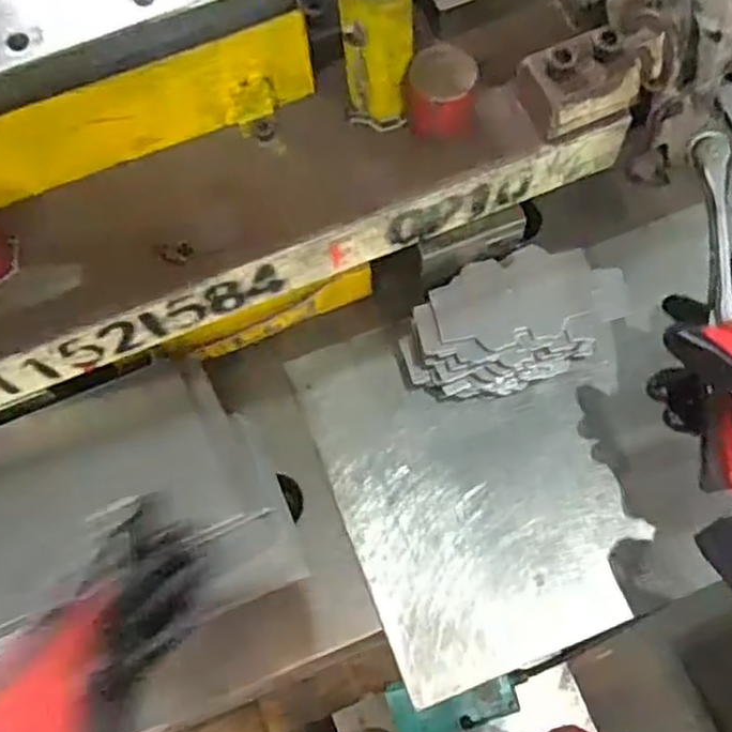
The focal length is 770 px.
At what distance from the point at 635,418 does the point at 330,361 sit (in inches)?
8.83

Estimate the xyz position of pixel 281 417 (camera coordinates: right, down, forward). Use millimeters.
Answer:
(-61, 38, 563)

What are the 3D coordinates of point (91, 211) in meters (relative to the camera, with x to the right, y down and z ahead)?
(-0.169, -0.095, 0.491)

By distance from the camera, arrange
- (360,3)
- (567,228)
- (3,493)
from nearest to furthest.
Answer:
1. (360,3)
2. (3,493)
3. (567,228)

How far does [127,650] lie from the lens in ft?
1.173

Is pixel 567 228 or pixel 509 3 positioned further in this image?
pixel 567 228

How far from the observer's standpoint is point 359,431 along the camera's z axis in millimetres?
559

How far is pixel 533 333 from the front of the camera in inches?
20.37

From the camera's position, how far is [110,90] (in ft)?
1.474

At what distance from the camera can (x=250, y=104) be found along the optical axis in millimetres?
489

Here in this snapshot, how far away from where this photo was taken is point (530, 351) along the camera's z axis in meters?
0.519

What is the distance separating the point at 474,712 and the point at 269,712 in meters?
0.322

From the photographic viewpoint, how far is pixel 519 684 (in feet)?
3.960

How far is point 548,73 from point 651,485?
0.279 meters

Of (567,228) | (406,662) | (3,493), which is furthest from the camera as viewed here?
(567,228)

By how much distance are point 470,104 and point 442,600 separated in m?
0.320

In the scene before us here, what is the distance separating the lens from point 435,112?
1.596ft

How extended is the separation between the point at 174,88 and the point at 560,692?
1.099 m

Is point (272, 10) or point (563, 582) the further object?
point (563, 582)

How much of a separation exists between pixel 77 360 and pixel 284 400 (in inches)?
5.85

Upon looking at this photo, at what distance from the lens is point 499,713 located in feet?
3.824

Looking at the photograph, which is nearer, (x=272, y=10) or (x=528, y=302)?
(x=272, y=10)

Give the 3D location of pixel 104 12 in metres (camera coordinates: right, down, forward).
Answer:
(-0.138, -0.187, 0.427)
